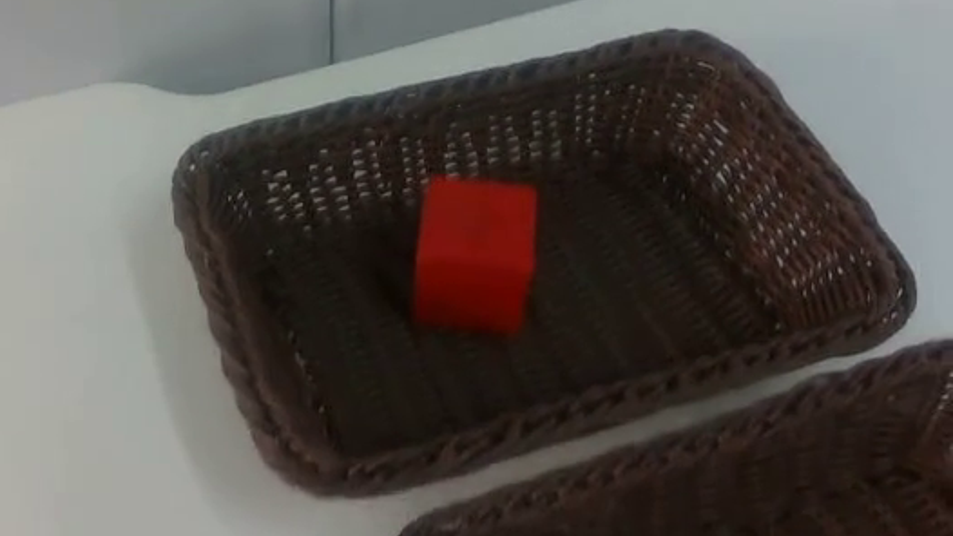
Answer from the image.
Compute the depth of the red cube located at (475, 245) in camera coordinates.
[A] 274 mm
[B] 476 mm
B
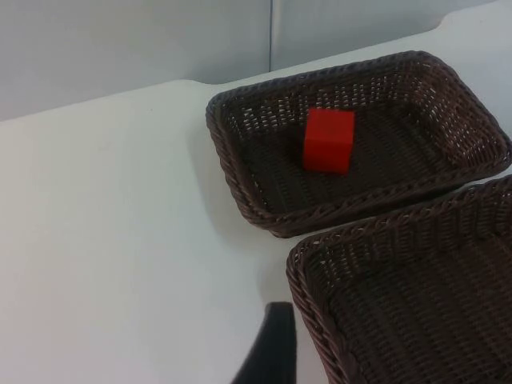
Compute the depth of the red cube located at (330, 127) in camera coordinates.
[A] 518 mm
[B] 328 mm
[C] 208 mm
A
